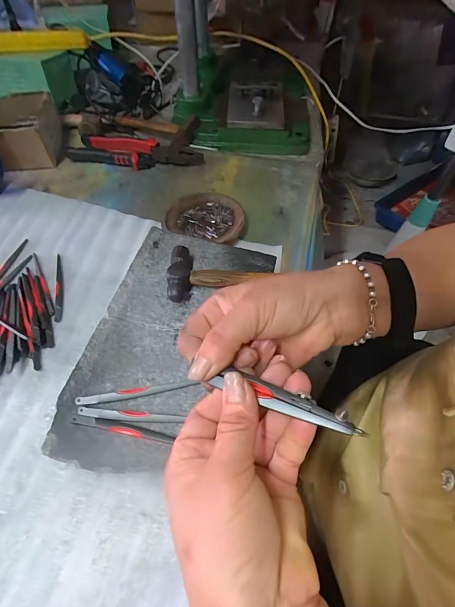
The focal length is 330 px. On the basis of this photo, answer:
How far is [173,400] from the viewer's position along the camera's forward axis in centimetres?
27.5

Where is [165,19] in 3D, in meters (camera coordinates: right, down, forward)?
(-0.168, -0.773, 0.875)

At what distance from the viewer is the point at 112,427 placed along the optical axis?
26.1cm

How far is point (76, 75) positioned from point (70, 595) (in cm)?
82.6

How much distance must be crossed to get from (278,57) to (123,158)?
411 millimetres

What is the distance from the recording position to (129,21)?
3.179 ft

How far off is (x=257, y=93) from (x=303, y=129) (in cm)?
10.9

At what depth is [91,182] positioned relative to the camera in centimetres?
52.9

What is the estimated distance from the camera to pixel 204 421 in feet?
0.670

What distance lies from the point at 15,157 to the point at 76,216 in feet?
0.567

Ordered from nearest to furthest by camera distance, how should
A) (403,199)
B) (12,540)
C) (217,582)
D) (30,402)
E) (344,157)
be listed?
1. (217,582)
2. (12,540)
3. (30,402)
4. (403,199)
5. (344,157)

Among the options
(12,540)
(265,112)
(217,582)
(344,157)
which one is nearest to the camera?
(217,582)

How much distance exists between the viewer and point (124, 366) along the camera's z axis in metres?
0.292

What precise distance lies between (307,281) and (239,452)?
0.114 metres

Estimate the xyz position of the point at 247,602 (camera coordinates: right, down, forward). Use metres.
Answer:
(0.008, 0.116, 0.130)

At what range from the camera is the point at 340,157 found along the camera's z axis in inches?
54.05

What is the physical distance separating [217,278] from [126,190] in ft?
0.917

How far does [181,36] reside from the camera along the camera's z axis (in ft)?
1.751

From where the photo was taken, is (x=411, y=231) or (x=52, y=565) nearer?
(x=52, y=565)

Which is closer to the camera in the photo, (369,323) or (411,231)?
(369,323)

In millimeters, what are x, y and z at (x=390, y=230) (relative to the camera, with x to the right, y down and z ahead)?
(625, -281, 1247)

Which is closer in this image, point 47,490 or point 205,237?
point 47,490

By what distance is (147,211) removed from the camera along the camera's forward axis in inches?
18.97
